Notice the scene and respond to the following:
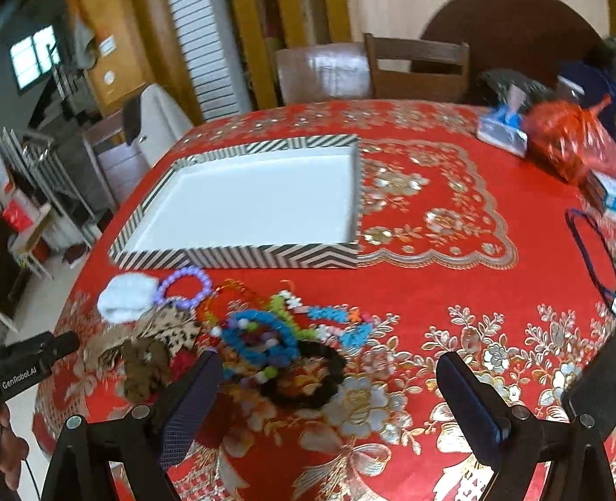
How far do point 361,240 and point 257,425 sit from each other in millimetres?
205

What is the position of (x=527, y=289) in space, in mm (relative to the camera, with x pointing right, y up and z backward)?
(222, -34, -207)

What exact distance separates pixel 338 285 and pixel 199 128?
2.131ft

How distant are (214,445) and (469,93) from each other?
117.4cm

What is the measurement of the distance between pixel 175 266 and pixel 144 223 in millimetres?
139

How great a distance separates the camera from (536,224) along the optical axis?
26.1 centimetres

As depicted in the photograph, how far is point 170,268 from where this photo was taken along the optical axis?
30.0 cm

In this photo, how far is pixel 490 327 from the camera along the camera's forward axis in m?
0.193

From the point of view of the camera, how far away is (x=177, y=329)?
22.2 cm

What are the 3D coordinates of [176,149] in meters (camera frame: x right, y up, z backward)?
(-0.332, 0.261, -0.595)

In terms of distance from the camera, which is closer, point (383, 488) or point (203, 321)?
point (383, 488)

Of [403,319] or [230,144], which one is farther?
[230,144]

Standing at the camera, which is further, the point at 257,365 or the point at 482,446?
the point at 257,365

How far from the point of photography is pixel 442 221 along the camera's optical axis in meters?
0.285

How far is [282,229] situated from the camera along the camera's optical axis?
310 mm

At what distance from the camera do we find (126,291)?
24.7cm

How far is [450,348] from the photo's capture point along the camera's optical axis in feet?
0.623
